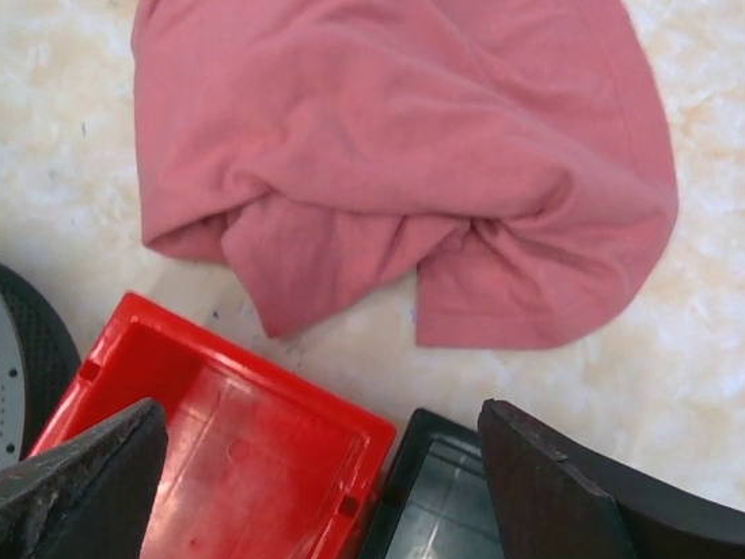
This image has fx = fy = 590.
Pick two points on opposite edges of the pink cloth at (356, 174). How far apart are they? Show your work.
Physical size ≈ 28.9 cm
Endpoints: (140, 174), (673, 174)
Apparent size = 673 - 140 = 533 px
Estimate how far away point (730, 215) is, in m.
0.329
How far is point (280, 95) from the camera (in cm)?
27.0
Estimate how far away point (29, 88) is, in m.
0.333
